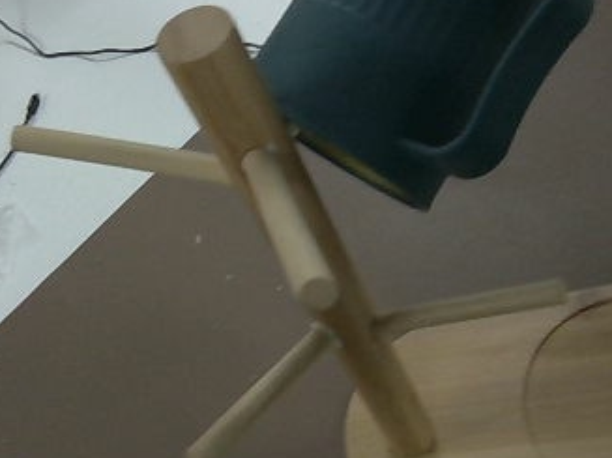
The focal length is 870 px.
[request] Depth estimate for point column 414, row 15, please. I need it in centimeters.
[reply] around 27.9 cm
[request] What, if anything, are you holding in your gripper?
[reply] I can't see it holding anything
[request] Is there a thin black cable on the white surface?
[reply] Yes, there is
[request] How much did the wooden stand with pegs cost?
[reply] Can't tell from the photo
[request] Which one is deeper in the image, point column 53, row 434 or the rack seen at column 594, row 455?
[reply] point column 53, row 434
